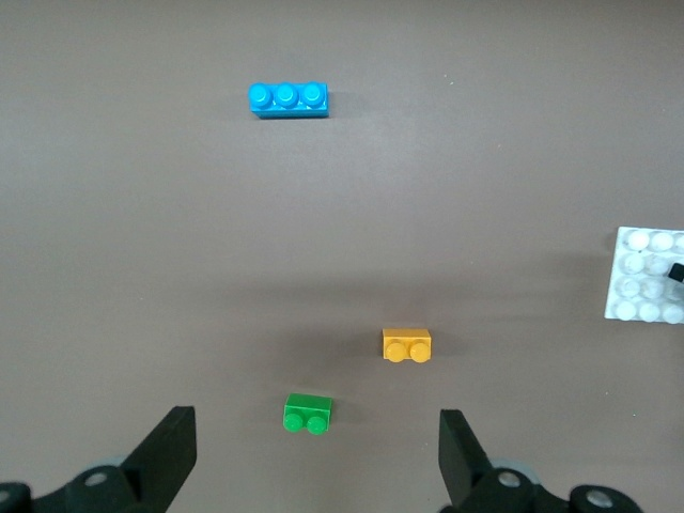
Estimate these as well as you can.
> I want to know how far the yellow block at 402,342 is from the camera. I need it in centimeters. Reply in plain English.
Looking through the camera, the yellow block at 402,342 is about 54.5 centimeters away.
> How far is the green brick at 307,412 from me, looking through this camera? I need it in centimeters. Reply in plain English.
The range from the camera to the green brick at 307,412 is 56.3 centimeters.
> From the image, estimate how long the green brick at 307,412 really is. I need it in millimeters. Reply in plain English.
The maximum extent of the green brick at 307,412 is roughly 61 millimeters.
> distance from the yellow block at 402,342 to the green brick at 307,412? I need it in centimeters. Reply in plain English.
The distance separating the yellow block at 402,342 and the green brick at 307,412 is roughly 16.2 centimeters.
